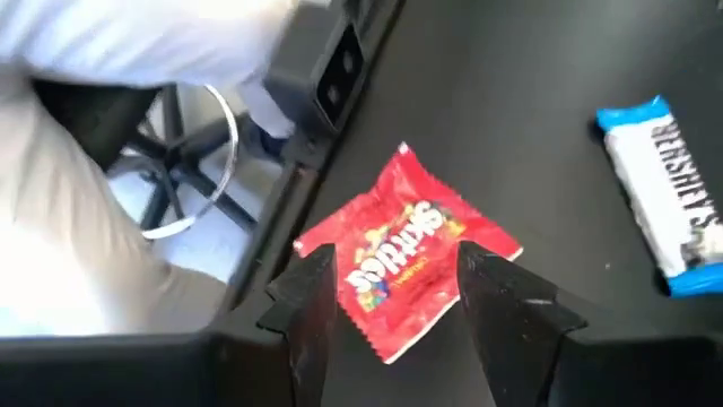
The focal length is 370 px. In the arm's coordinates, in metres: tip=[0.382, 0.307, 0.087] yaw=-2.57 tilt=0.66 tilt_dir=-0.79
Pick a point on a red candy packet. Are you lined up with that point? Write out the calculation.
Red candy packet: pixel (409, 254)
Spot straight below the gripper: (405, 281)
Error right in the picture ≈ 0.003 m
Error up in the picture ≈ 0.011 m
Picture right, in the arm's axes = (cos(yaw), sin(yaw)) = (cos(-2.57), sin(-2.57)) = (-0.841, -0.541)
Picture up, in the arm's axes = (-sin(yaw), cos(yaw)) = (0.541, -0.841)
Move = error right × picture right + error up × picture up = 0.003 × (-0.841, -0.541) + 0.011 × (0.541, -0.841) = (0.003, -0.011) m
Target = tip + move = (0.382, 0.307) + (0.003, -0.011) = (0.385, 0.296) m
Distance to move = √(0.003² + (-0.011)²) = 0.011 m
Lined up (within 0.02 m)? 0.011 < 0.02, so yes
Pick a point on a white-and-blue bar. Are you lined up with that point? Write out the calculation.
White-and-blue bar: pixel (669, 196)
Spot straight below the gripper: (405, 281)
Error right in the picture ≈ 0.125 m
Error up in the picture ≈ 0.039 m
Picture right, in the arm's axes = (cos(yaw), sin(yaw)) = (cos(-2.57), sin(-2.57)) = (-0.841, -0.541)
Picture up, in the arm's axes = (-sin(yaw), cos(yaw)) = (0.541, -0.841)
Move = error right × picture right + error up × picture up = 0.125 × (-0.841, -0.541) + 0.039 × (0.541, -0.841) = (-0.084, -0.100) m
Target = tip + move = (0.382, 0.307) + (-0.084, -0.100) = (0.298, 0.207) m
Distance to move = √((-0.084)² + (-0.100)²) = 0.131 m
Lined up (within 0.02 m)? 0.131 ≥ 0.02, so no
